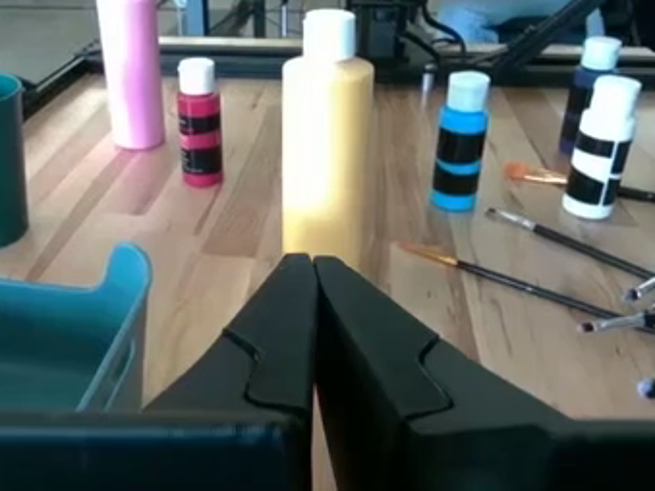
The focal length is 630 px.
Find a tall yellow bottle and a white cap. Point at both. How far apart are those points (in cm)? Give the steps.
Tall yellow bottle: pixel (325, 76), depth ≈ 32.8 cm
White cap: pixel (325, 24), depth ≈ 32.5 cm
Difference across the image ≈ 2.7 cm
Depth difference = 32.8 − 32.5 = 0.3 cm
Distance = √(difference across the image² + depth difference²) = √(2.7² + 0.3²) = 2.7 cm
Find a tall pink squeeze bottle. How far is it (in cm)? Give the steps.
Location: (124, 4)
Edge pixels: (102, 56), (156, 53)
Span in pixels = √((156 − 102)² + (56 − 53)²) = 54 px
True span ≈ 4.7 cm
Distance = focal length × true span / span in pixels = 630 × 4.7 / 54 = 54.8 cm
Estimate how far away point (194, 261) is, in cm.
41.6
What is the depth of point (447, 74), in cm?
72.2
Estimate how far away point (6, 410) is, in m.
0.304
